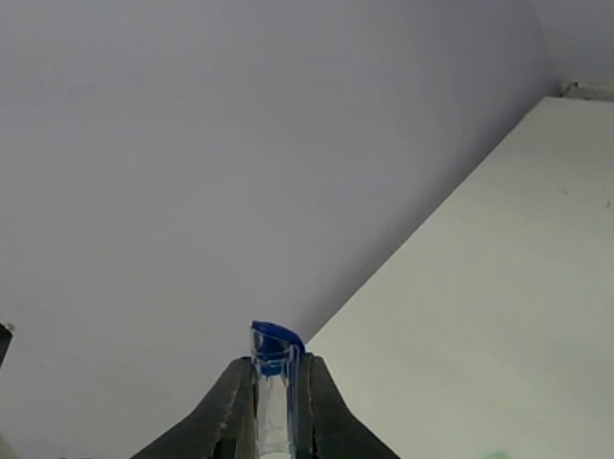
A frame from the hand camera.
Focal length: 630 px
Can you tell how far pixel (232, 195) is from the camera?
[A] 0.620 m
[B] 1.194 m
A
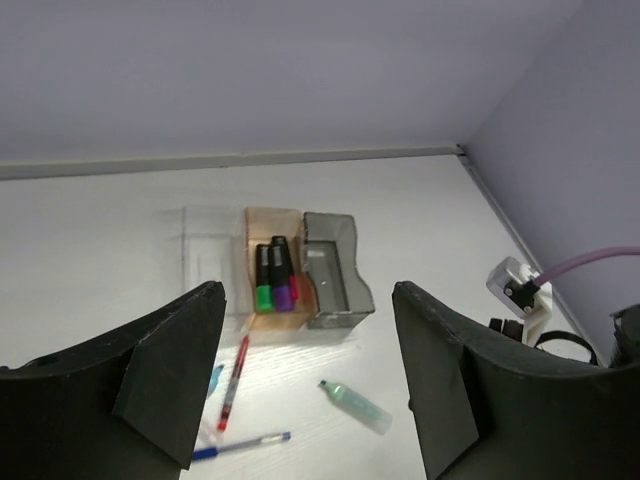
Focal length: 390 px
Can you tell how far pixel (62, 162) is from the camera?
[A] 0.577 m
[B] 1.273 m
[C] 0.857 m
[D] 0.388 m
A
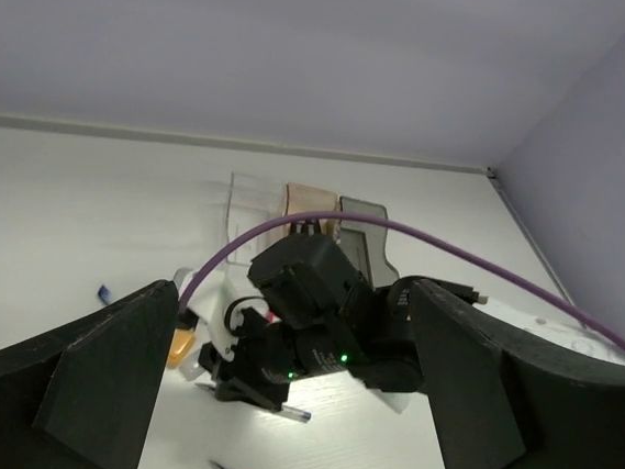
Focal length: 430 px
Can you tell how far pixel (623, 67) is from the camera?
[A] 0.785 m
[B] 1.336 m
A
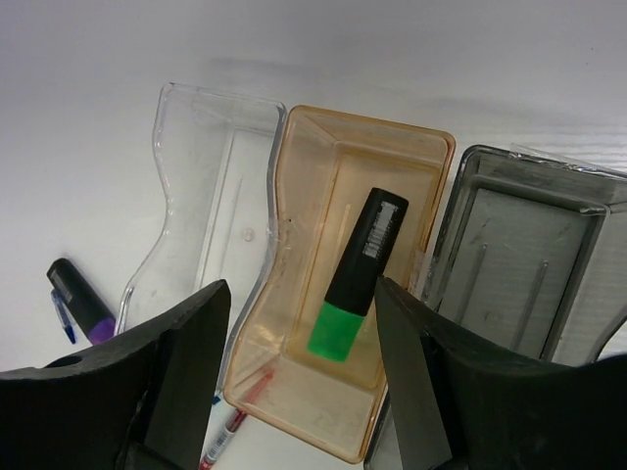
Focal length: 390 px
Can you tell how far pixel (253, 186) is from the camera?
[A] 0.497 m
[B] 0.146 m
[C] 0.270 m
C
